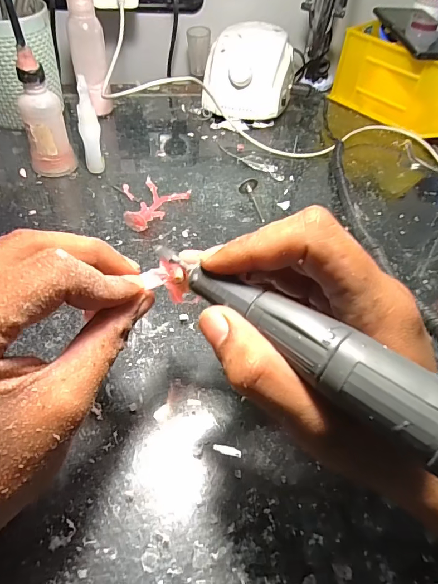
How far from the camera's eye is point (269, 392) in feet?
0.457

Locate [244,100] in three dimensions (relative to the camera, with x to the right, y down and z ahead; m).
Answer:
(0.031, -0.231, 0.472)

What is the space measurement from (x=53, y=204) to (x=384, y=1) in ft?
1.786

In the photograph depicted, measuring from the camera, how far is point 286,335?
143mm

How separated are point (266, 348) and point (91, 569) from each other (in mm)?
150

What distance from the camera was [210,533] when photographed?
208 millimetres

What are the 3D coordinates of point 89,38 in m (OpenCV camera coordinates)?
(-0.139, -0.273, 0.420)

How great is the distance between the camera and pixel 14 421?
13.8 centimetres

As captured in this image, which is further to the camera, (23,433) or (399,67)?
(399,67)

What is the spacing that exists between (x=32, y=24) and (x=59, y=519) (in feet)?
1.402

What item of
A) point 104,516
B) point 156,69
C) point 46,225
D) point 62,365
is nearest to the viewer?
point 62,365

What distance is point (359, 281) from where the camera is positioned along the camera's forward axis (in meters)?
0.140

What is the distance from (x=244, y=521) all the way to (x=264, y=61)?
0.473 metres

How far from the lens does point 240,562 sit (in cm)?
19.9

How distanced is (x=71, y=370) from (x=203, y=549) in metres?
0.123

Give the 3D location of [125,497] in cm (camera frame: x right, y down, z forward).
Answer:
(-5.1, 11.3, 21.4)

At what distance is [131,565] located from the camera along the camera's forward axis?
7.68 inches

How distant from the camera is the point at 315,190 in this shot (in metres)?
0.417

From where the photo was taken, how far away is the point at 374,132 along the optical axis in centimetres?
50.0

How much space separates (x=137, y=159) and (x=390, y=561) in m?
0.404

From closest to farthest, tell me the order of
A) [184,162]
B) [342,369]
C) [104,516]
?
[342,369], [104,516], [184,162]

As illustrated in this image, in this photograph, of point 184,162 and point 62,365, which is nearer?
point 62,365

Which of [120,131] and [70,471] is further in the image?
[120,131]
